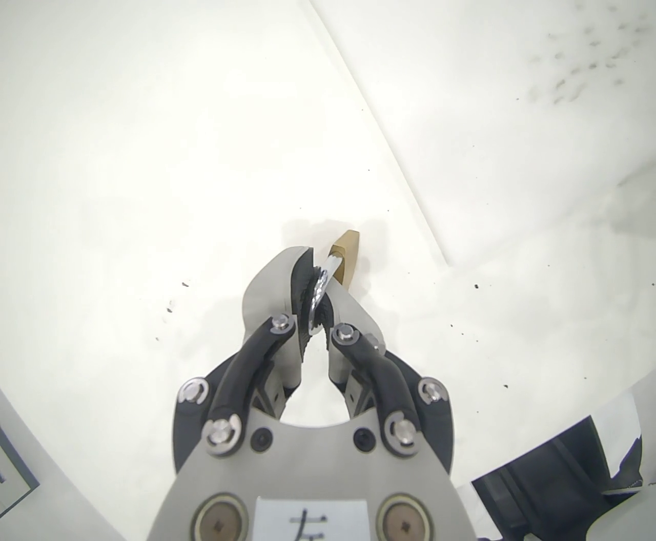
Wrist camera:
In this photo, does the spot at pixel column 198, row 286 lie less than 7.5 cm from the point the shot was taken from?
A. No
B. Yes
A
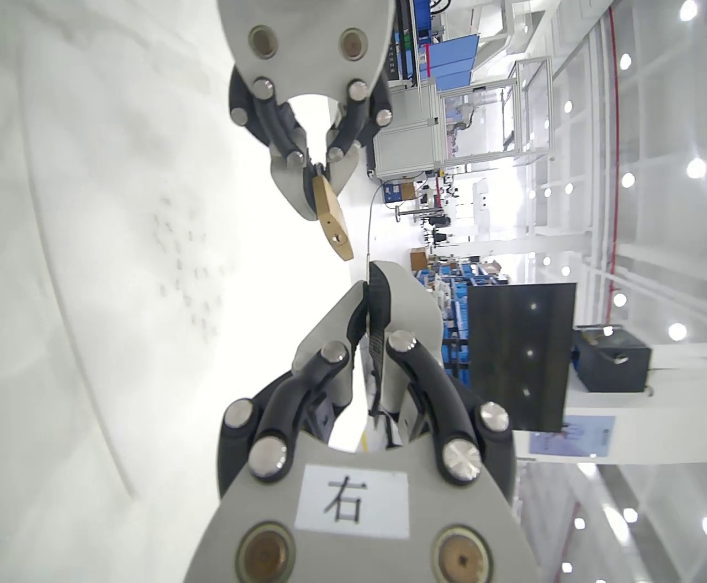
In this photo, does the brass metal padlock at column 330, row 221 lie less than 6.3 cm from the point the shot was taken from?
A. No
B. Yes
A
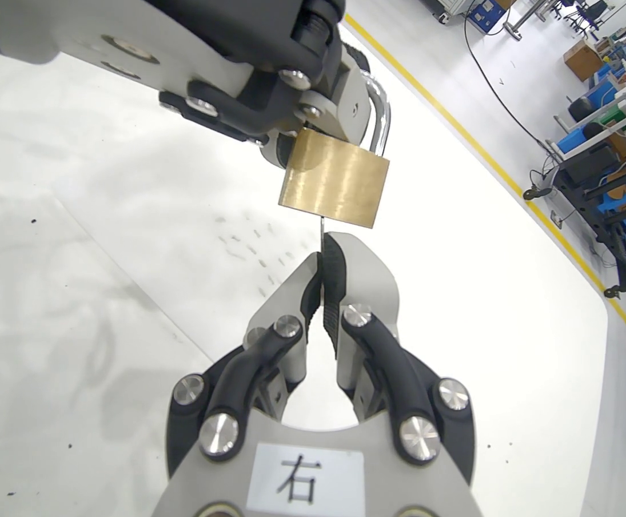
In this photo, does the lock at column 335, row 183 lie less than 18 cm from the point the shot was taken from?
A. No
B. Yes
B
